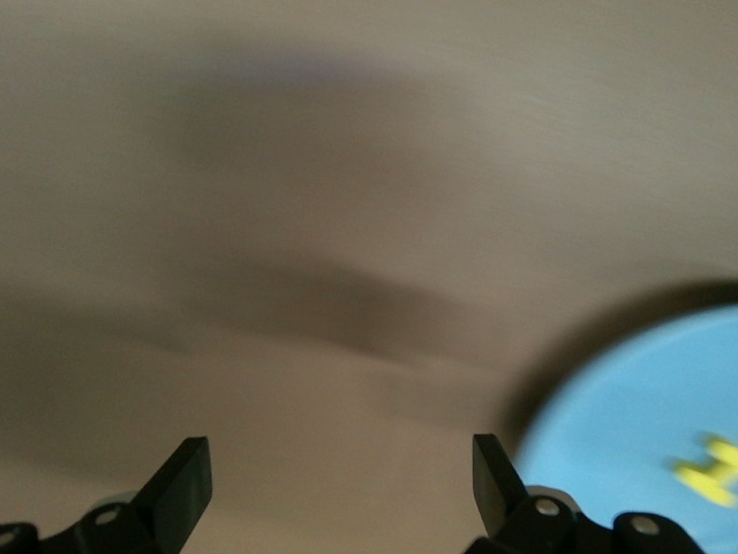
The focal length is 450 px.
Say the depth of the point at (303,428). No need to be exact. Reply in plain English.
The distance from the camera to the point at (303,428) comes out to 0.24 m.
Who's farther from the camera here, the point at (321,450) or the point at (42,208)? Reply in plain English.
In terms of distance to the camera, between the point at (321,450) and the point at (42,208) the larger belongs to the point at (321,450).
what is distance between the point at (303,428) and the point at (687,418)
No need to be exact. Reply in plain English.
The segment joining the point at (303,428) and the point at (687,418) has a length of 0.19 m.
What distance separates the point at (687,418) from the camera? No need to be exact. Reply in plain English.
From where the picture was taken, the point at (687,418) is about 0.21 m away.
